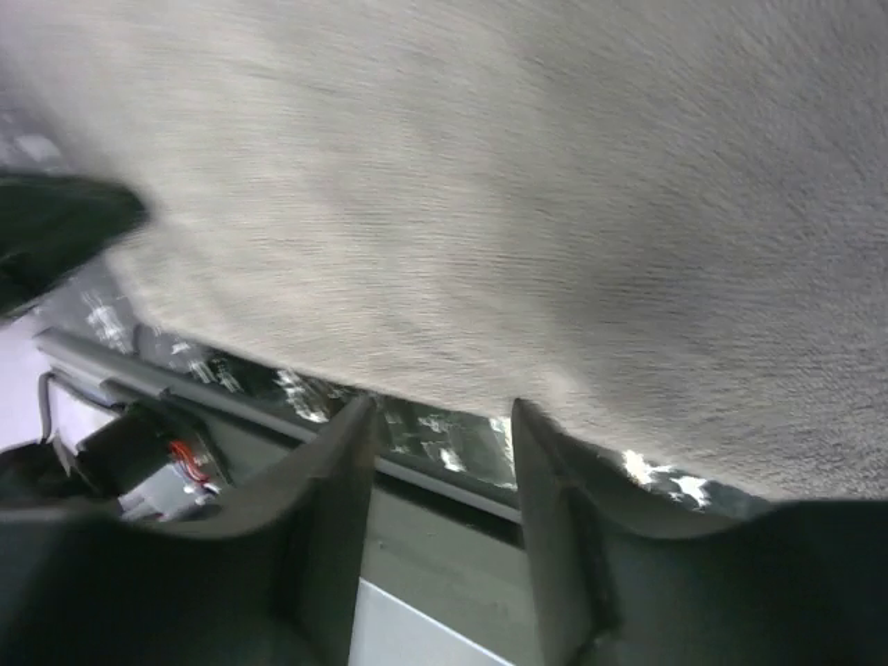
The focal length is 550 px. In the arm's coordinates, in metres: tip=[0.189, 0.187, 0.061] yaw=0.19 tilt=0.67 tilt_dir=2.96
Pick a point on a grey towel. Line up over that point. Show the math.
Grey towel: at (605, 211)
Spot straight below the gripper: (535, 322)
Gap right in the image ~ 0.018 m
Gap up in the image ~ 0.043 m
Image right, in the arm's axes = (cos(yaw), sin(yaw)) = (cos(0.19), sin(0.19)) = (0.982, 0.189)
Image up, in the arm's axes = (-sin(yaw), cos(yaw)) = (-0.189, 0.982)
Move = gap right * image right + gap up * image up = 0.018 * (0.982, 0.189) + 0.043 * (-0.189, 0.982) = (0.010, 0.046) m
Goal = tip + move = (0.189, 0.187) + (0.010, 0.046) = (0.199, 0.233) m
Distance to move = sqrt(0.010**2 + 0.046**2) = 0.047 m
Lined up before moving (within 0.02 m)? 0.047 >= 0.02, so no
